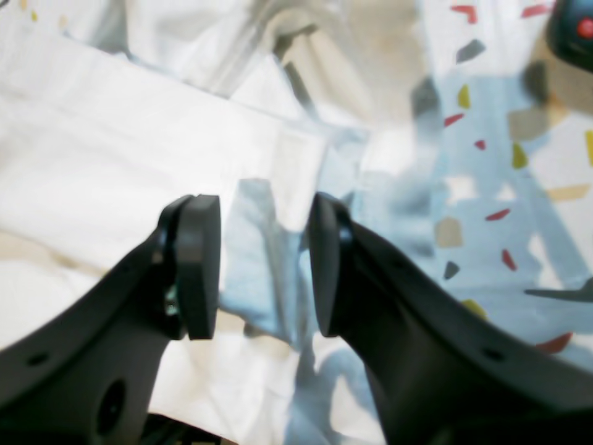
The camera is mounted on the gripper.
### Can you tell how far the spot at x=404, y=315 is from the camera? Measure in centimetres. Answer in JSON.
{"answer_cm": 6.9}

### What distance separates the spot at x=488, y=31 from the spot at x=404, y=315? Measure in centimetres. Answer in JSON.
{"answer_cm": 14.4}

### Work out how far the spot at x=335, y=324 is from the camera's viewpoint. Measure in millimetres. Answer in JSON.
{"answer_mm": 93}

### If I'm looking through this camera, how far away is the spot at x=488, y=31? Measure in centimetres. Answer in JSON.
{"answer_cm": 15.3}

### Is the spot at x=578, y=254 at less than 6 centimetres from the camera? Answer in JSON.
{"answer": false}

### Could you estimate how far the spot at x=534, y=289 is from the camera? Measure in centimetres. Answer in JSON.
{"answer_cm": 15.2}

